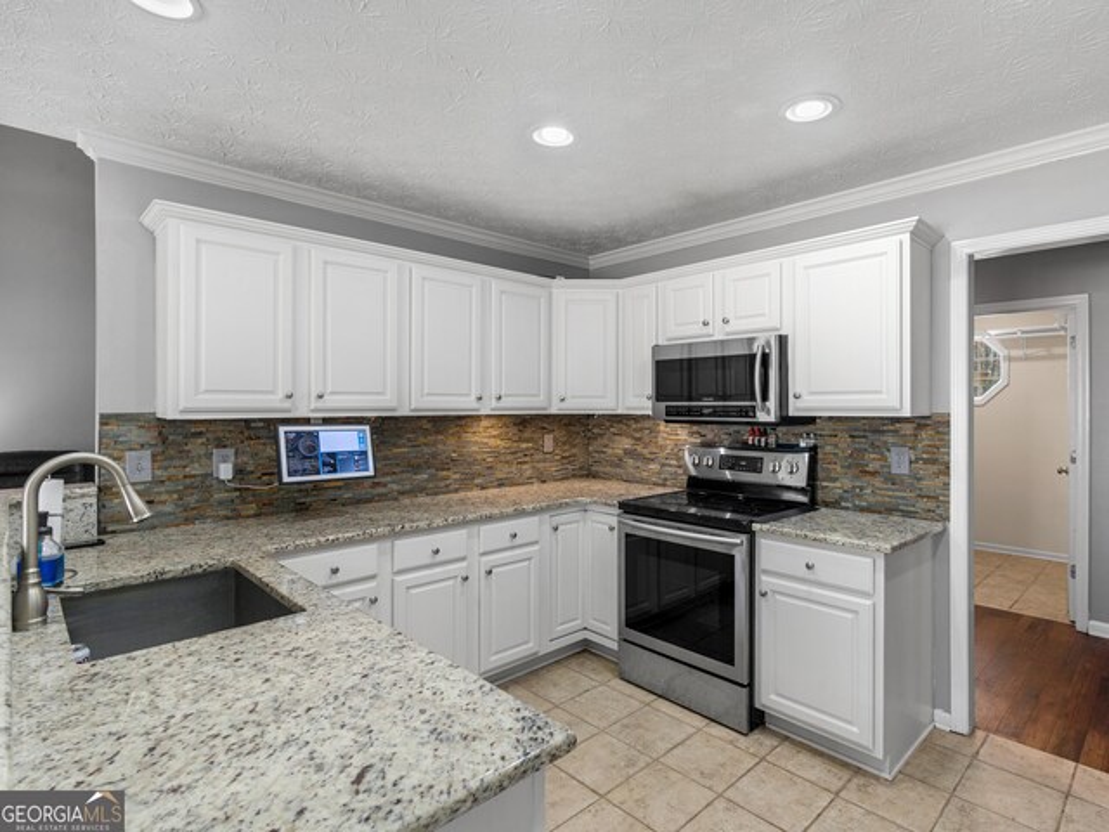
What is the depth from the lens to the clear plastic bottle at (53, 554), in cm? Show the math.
Edge pixels: (46, 511), (49, 588)
Actual size across the view ≈ 20.0 cm
Apparent size = √((49 − 46)² + (588 − 511)²) = 77 px
Focal length ≈ 610 px
Distance from the camera = focal length × actual size ÷ apparent size = 610 × 20.0 ÷ 77 = 158.4 cm
